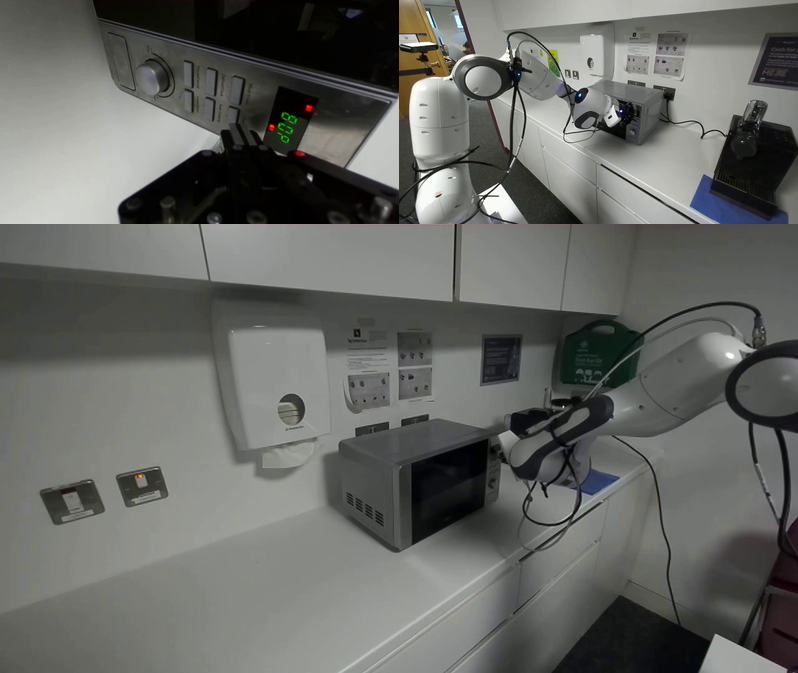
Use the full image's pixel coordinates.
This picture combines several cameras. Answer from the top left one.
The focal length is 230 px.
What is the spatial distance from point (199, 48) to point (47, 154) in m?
0.200

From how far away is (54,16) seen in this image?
0.659 ft

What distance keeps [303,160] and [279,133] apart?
0.046 meters

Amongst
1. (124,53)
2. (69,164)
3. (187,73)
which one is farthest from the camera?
(69,164)

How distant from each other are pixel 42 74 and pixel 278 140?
21.3 cm

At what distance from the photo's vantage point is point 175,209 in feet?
0.283

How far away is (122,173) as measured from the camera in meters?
0.370

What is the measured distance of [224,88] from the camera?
0.173 meters

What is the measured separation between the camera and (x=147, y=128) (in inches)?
15.08

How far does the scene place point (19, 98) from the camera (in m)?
0.200

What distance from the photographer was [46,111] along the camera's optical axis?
0.737 feet

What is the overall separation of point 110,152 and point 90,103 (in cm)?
9.0

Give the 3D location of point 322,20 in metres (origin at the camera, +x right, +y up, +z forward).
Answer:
(0.062, 0.047, 0.116)

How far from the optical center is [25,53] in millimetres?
192

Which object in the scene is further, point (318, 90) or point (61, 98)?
point (61, 98)

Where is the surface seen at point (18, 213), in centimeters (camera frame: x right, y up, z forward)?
(-19.0, -10.5, 23.9)

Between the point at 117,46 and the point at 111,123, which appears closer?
the point at 117,46
